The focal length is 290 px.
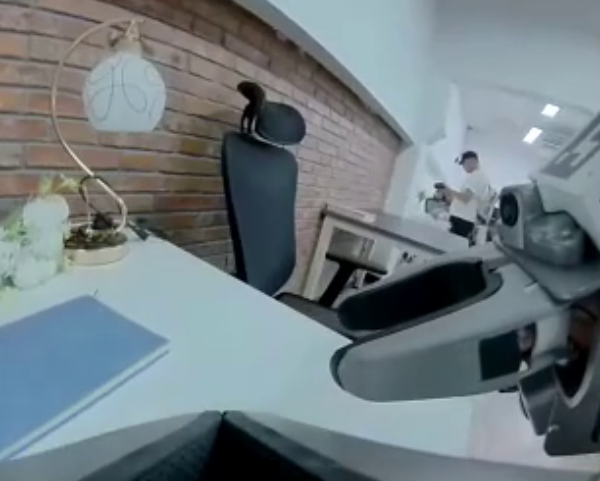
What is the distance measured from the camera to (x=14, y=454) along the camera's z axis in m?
0.113

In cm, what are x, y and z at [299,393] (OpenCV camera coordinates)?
(0.4, 15.6, 28.6)

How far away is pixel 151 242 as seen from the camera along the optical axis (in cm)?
58.7

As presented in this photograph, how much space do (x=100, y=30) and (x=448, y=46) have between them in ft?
9.739

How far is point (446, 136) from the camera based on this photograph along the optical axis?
8.877 ft

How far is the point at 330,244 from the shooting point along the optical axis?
1880mm

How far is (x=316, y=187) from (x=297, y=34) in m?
0.814

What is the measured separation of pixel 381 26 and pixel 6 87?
5.606ft

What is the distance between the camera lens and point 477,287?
0.178 metres

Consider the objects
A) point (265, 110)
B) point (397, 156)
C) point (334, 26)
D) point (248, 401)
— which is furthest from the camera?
point (397, 156)

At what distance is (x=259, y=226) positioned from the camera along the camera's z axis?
2.895ft

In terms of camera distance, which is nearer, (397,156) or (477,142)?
(397,156)

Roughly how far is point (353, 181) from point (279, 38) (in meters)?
1.201

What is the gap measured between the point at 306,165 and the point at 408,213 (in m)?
1.940

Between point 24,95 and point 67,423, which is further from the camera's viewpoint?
point 24,95

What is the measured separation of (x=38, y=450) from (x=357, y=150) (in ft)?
6.858

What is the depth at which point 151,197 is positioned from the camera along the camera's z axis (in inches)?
31.08

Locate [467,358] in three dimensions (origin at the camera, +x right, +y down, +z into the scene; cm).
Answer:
(6.9, 4.5, 11.2)

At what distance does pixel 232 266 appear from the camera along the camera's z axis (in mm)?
1212

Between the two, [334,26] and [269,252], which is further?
[334,26]

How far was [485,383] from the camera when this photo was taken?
112mm

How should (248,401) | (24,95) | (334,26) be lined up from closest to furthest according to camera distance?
1. (248,401)
2. (24,95)
3. (334,26)

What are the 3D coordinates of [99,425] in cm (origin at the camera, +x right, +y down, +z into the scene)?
(-15.1, 14.6, 17.1)
